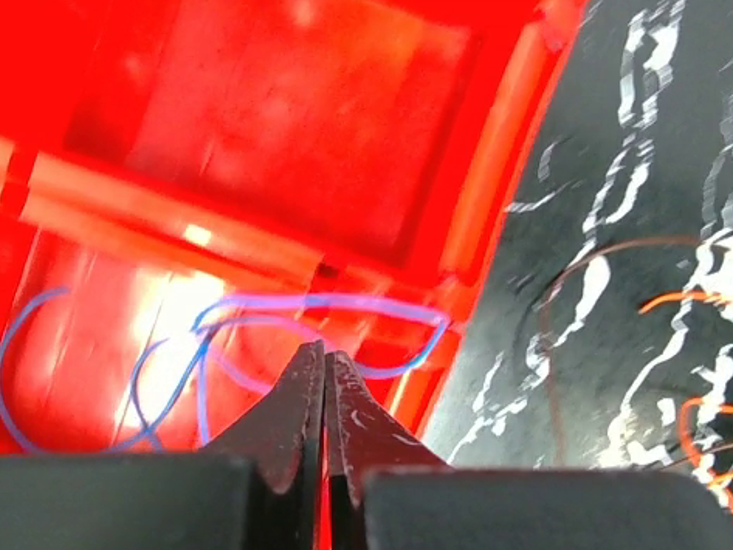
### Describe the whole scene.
A red container with raised dividers sits on a black, white-veined surface that looks like marble. Thin blue and purplish strands lie in the lower part of the container, with the dark tips of a gripper in front of them. To the right, orange and brown strands lie on the dark surface.

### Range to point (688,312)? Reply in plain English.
261 mm.

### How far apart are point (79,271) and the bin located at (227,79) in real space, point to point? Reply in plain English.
Just about 96 mm.

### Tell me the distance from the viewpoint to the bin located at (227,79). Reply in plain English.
It's about 237 mm away.

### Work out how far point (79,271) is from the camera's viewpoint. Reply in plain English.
236 mm or so.

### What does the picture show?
A gripper is positioned over a red divided container holding thin blue strands, on a dark surface with white veining.

